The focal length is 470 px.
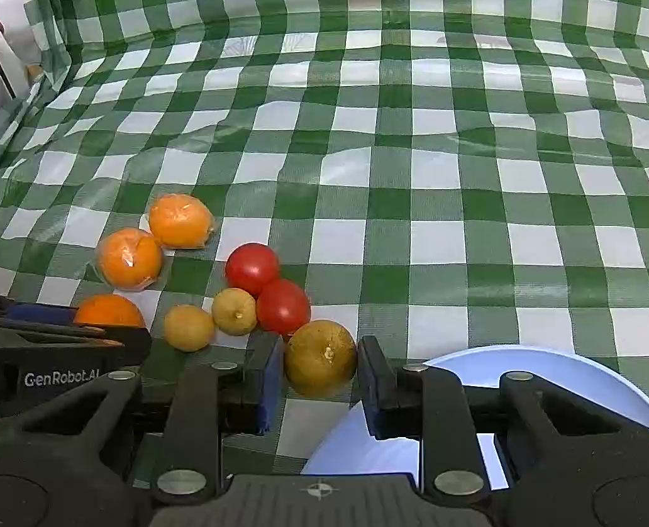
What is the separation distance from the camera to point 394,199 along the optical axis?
299 mm

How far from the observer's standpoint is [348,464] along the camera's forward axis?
198mm

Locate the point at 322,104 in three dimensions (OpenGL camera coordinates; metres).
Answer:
(-0.001, 0.125, -0.358)

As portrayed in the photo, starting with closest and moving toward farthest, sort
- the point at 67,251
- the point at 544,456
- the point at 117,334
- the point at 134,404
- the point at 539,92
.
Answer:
the point at 544,456, the point at 134,404, the point at 117,334, the point at 67,251, the point at 539,92

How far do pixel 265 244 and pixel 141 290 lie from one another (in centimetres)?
8.3

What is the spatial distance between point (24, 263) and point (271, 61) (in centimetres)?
27.7

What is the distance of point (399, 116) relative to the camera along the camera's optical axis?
34.6 cm

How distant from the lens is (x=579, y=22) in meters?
0.378

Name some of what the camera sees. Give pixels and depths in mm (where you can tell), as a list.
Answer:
- pale blue plate (577,380)
- yellow-brown round fruit (321,358): 139 mm

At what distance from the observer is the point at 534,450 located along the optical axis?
0.220 ft

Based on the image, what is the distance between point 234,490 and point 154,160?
32.0cm

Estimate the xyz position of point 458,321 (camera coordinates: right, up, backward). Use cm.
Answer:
(7.3, -3.2, -24.9)

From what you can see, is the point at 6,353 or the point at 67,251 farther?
the point at 67,251

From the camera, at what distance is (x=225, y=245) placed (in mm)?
297

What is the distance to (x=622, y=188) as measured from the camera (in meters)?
0.283

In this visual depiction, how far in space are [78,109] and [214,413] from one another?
42.9cm

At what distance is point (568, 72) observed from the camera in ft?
1.137
